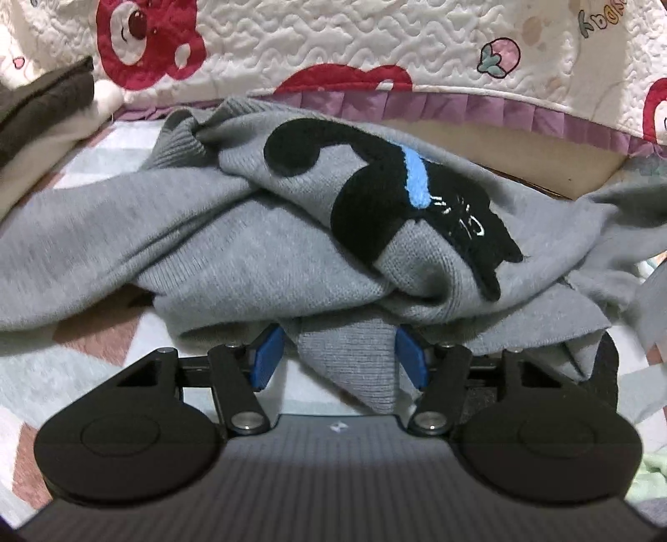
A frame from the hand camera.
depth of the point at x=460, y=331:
7in
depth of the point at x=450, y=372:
3in
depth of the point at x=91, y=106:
12in
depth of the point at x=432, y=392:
3in
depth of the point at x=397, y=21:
13in
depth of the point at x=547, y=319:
6in
